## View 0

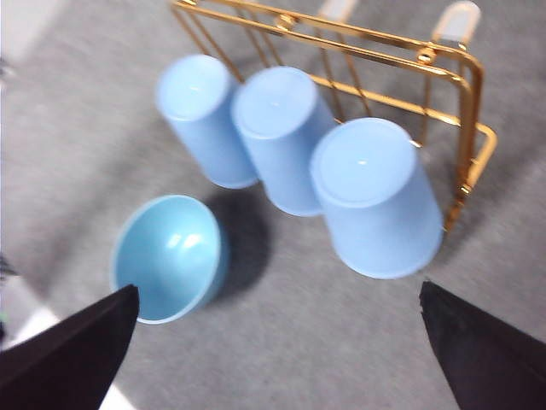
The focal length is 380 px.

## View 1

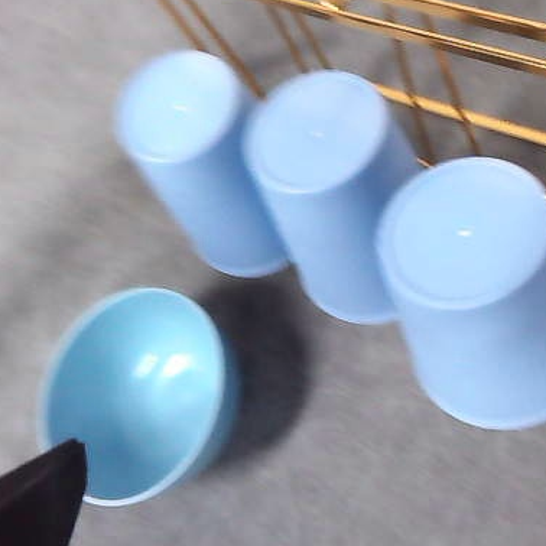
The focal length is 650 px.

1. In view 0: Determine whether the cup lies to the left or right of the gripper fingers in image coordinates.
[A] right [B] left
[A]
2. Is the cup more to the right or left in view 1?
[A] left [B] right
[B]
